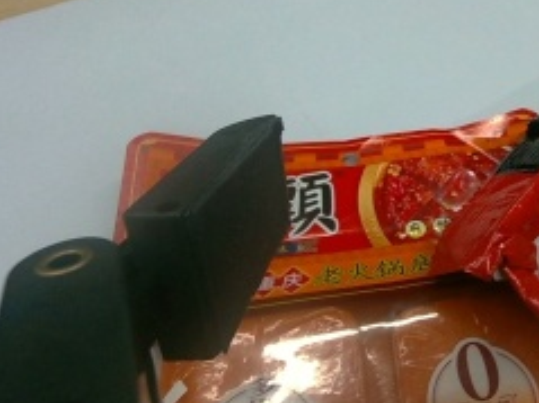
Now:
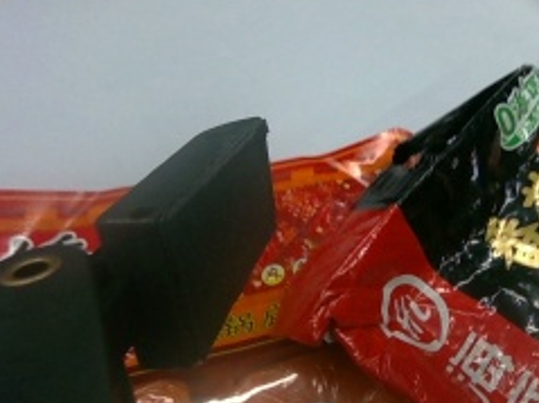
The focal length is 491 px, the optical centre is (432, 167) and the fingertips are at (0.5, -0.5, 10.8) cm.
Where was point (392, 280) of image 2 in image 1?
out of view
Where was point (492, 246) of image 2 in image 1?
out of view
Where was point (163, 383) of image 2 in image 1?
[334, 309]
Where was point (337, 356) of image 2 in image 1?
[487, 300]
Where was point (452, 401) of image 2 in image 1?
out of view
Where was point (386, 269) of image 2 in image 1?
[537, 224]
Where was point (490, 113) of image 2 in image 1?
out of view
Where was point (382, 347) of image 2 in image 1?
out of view
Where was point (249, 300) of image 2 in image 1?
[396, 249]
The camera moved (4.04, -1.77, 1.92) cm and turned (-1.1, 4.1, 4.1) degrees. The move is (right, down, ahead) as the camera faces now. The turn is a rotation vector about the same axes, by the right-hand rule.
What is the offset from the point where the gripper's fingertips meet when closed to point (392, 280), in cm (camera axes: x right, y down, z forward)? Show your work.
Match in image 1: out of view, so can't triangulate
Depth by eye ≈ 15.7 cm
Right of the camera = (x - centre x) * depth / focal length = (392 - 432) * 15.7 / 491 = -1.3 cm
Down from the camera = (y - centre y) * depth / focal length = (280 - 167) * 15.7 / 491 = 3.6 cm
From the fingertips = (right, down, depth) - fingertips = (-1.3, 3.6, 15.7) - (0.5, -0.5, 10.8) = (-1.8, 4.1, 4.9) cm
Between the fingers? no
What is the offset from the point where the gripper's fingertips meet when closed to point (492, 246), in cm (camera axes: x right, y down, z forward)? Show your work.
Match in image 1: out of view, so can't triangulate
Depth by eye ≈ 17.9 cm
Right of the camera = (x - centre x) * depth / focal length = (492 - 432) * 17.9 / 491 = 2.2 cm
Down from the camera = (y - centre y) * depth / focal length = (246 - 167) * 17.9 / 491 = 2.9 cm
From the fingertips = (right, down, depth) - fingertips = (2.2, 2.9, 17.9) - (0.5, -0.5, 10.8) = (1.7, 3.4, 7.1) cm
Between the fingers? no
